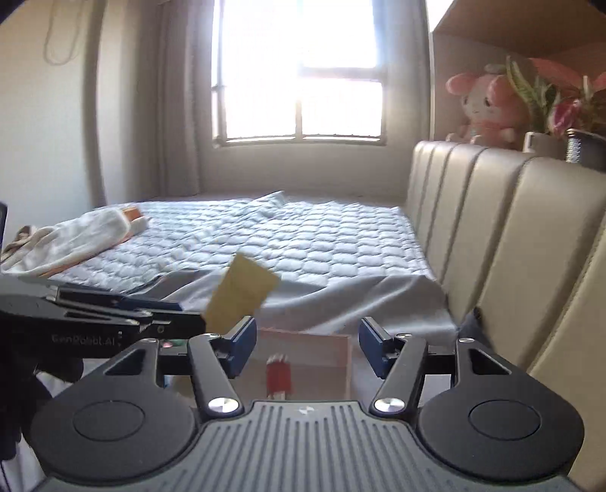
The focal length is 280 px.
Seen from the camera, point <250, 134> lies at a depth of 2.23 m.
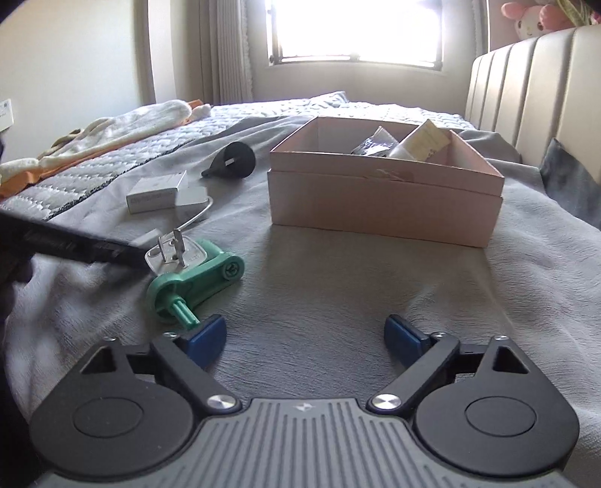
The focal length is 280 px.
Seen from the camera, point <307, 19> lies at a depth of 1.74 m.
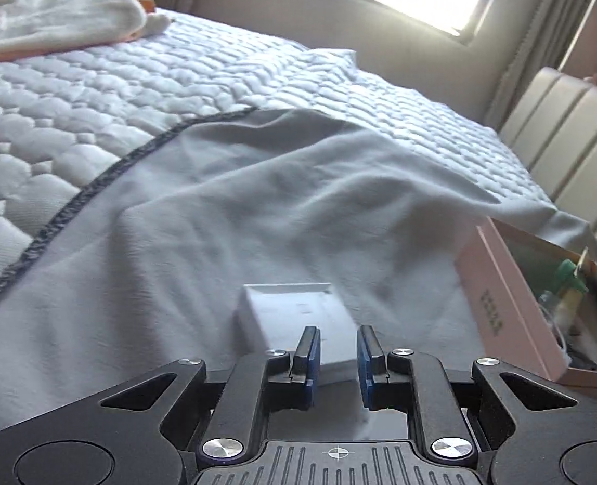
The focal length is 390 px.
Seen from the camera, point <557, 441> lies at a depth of 0.05 m.
